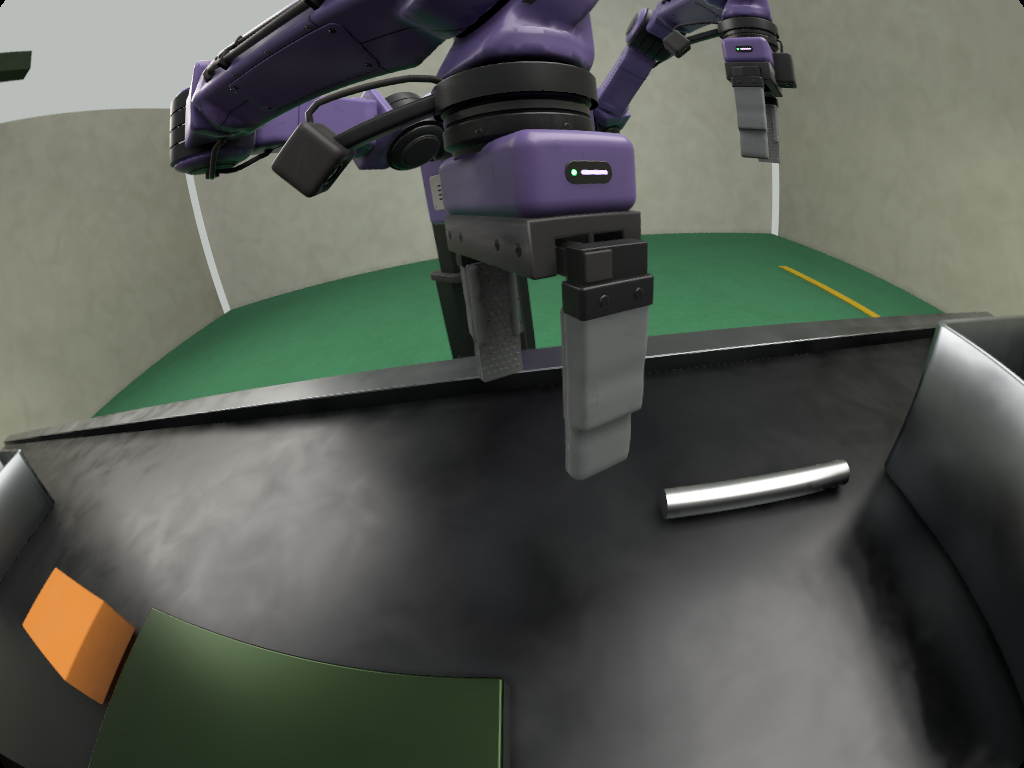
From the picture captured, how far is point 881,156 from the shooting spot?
92.80 inches

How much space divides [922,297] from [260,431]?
5.264 meters

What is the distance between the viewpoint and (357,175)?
4886 mm

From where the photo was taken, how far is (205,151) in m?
0.220

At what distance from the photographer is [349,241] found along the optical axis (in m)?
5.417

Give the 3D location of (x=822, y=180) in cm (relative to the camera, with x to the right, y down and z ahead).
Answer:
(433.8, -284.3, 356.5)

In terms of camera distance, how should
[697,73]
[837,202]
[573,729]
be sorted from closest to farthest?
1. [573,729]
2. [837,202]
3. [697,73]

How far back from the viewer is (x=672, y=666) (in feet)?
0.465

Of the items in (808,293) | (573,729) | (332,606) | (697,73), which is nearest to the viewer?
(573,729)

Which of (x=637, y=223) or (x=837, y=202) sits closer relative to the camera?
(x=637, y=223)

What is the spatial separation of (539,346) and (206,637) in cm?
229.3

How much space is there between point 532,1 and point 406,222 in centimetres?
592.5

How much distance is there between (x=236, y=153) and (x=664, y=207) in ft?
19.951

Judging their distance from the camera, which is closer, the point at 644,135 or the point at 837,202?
the point at 837,202

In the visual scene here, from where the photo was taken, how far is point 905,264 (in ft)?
8.277

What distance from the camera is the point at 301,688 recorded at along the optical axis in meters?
0.128

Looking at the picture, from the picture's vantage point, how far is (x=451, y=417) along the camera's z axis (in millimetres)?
361

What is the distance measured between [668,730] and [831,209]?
610.0cm

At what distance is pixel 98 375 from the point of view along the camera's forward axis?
2935 mm

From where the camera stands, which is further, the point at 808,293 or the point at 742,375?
the point at 808,293

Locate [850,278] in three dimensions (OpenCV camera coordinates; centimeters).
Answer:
(380.5, -118.6, 300.3)

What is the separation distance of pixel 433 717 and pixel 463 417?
0.265 metres

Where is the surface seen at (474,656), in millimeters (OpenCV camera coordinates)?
(-20, 142, 164)
